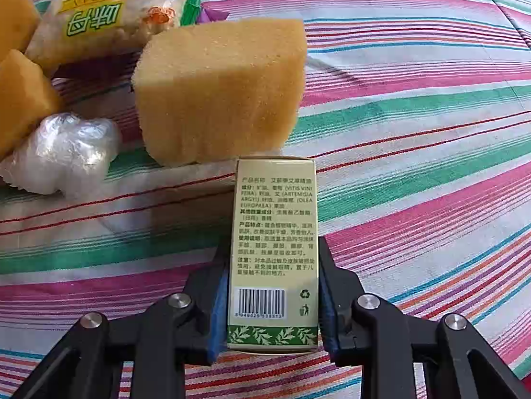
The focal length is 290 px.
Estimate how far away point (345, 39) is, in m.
0.181
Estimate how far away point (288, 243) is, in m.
0.096
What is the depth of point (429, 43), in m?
0.186
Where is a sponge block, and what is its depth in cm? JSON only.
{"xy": [219, 86], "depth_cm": 10.1}
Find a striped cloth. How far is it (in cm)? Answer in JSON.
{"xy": [439, 101], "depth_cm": 16.4}
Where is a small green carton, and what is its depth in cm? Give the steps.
Location: (275, 245)
Edges: (230, 253), (318, 255)
Size in pixels = √((318 - 230)² + (255 - 253)²) = 88 px
Real size ≈ 2.9 cm
Distance = focal length · real size / size in pixels = 290 · 2.9 / 88 = 9.6 cm
